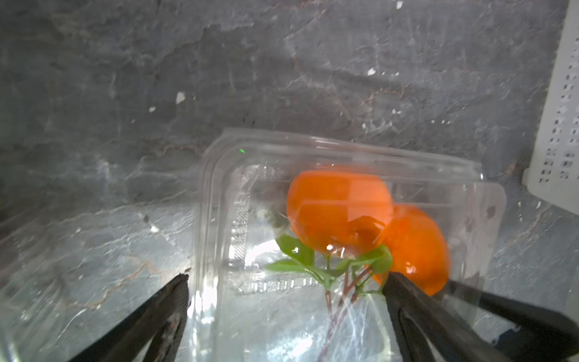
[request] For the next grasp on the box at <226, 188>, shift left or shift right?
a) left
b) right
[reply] a
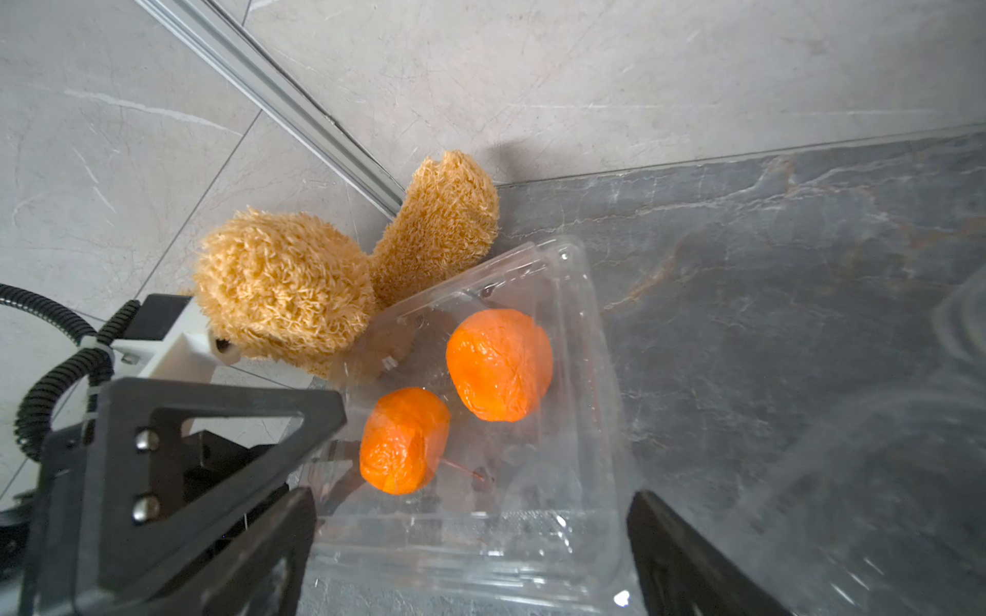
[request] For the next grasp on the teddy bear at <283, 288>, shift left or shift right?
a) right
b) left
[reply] b
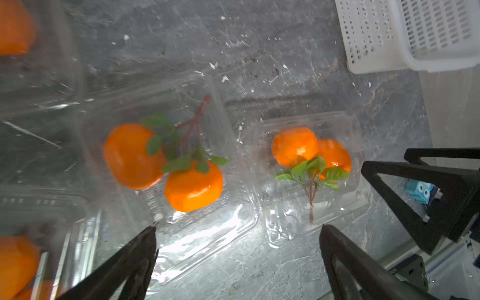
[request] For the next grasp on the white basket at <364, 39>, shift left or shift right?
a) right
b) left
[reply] a
